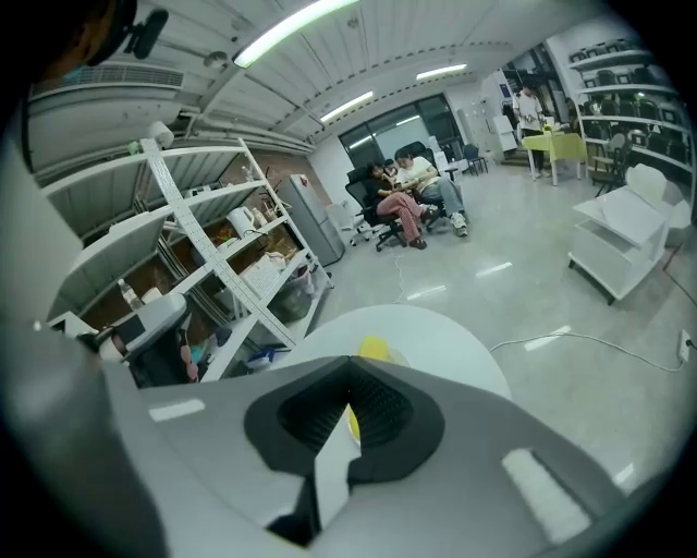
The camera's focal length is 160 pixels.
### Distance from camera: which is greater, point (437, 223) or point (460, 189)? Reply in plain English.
Point (437, 223) sits farther back.

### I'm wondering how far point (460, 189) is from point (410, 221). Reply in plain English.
Best guess: 2.0 ft.

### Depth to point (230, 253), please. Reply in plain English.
Estimated at 2.9 ft.

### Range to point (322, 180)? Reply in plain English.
About 13.7 ft.

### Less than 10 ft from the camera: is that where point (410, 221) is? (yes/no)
Yes

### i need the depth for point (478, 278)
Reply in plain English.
I'd estimate 3.3 ft.

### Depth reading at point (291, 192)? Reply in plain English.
I'd estimate 6.7 ft.

